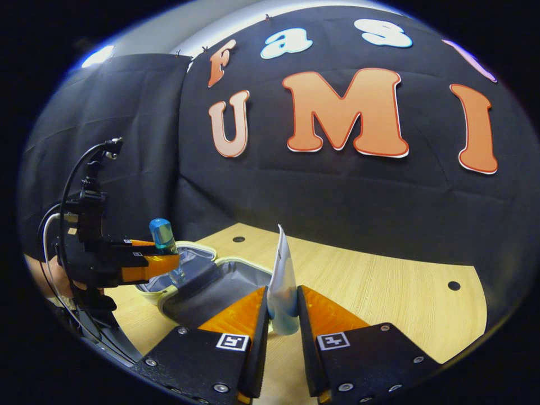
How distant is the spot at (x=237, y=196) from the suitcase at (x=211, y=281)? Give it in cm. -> 45 cm
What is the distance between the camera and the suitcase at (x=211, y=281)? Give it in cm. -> 41 cm
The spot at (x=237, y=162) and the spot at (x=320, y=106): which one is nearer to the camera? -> the spot at (x=320, y=106)
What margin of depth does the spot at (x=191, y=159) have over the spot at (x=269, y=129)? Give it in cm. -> 29 cm
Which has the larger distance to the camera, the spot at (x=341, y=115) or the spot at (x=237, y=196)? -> the spot at (x=237, y=196)
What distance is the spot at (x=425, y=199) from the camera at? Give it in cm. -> 38 cm
